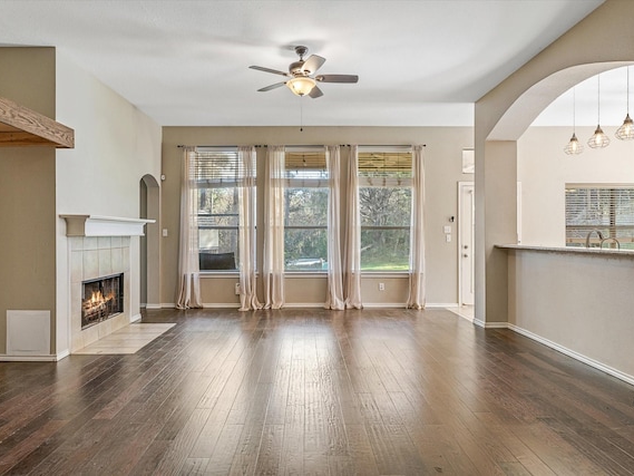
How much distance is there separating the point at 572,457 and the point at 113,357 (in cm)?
374

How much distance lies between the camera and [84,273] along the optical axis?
181 inches

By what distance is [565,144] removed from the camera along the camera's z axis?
7456 mm

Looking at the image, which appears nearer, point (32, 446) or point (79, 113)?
point (32, 446)

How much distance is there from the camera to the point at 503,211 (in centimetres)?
567

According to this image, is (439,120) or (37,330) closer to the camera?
(37,330)

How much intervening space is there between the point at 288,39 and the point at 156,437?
3.35 meters

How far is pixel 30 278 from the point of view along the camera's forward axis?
407 centimetres

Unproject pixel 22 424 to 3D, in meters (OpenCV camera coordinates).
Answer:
(-1.77, 1.12, 2.66)

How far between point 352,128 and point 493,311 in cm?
350

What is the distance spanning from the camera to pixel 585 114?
6711 millimetres

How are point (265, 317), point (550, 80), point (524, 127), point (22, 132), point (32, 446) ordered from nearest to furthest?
point (32, 446)
point (22, 132)
point (550, 80)
point (524, 127)
point (265, 317)

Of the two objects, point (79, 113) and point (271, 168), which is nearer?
point (79, 113)

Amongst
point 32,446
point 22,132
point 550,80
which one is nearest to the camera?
point 32,446

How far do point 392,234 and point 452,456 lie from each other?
17.0 feet

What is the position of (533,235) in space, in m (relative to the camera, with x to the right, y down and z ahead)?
(3.56, -0.04, 7.48)

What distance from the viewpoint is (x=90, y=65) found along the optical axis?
4561 mm

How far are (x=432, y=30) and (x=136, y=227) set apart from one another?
4123 millimetres

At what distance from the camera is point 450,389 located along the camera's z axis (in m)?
3.34

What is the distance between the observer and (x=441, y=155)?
7.26 metres

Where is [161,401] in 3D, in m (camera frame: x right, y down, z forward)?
(-1.06, 1.12, 3.04)

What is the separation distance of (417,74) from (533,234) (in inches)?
156

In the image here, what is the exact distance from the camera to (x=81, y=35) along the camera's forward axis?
387 centimetres
